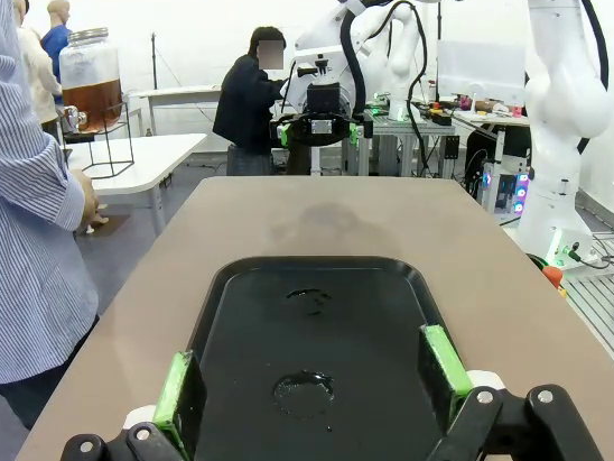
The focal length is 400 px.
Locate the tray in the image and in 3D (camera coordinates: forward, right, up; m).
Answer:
(321, 341), at (0.417, 0.015, -0.117)

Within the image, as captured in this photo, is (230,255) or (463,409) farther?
(230,255)

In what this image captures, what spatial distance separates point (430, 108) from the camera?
2.702 meters

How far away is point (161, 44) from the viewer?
12.023ft

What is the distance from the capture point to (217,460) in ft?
0.916

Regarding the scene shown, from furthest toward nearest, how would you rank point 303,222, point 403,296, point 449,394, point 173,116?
point 173,116 → point 303,222 → point 403,296 → point 449,394

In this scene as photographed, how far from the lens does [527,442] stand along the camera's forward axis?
0.090m

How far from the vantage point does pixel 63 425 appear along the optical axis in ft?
0.943

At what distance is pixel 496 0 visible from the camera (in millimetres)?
3336

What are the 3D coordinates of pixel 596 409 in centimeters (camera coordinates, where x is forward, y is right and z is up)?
(30.4, 29.3, -17.9)

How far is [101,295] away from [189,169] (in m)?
2.165

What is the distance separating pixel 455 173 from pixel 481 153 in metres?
0.269

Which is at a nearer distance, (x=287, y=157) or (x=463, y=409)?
(x=463, y=409)

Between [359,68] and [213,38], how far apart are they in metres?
3.587

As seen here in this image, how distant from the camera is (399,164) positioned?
291.5 centimetres

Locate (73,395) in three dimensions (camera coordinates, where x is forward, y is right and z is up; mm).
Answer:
(322, -226, -158)

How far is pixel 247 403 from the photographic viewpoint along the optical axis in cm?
33.7

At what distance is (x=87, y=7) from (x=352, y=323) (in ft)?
14.674
